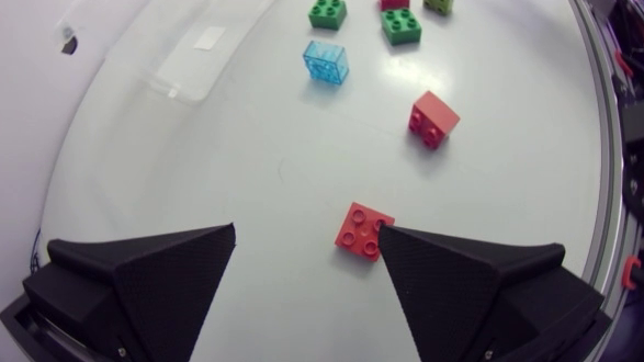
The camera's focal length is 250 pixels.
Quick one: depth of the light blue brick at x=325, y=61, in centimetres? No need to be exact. It's 19 centimetres away.
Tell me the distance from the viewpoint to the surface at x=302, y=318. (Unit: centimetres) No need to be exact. Depth: 17 centimetres.
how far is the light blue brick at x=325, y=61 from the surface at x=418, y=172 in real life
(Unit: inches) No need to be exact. Roughly 5 inches in a straight line.
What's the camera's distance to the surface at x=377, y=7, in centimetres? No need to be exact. About 22 centimetres from the camera.
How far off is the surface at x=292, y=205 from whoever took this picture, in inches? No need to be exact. I'd say 8 inches.
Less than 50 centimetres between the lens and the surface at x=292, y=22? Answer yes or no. yes
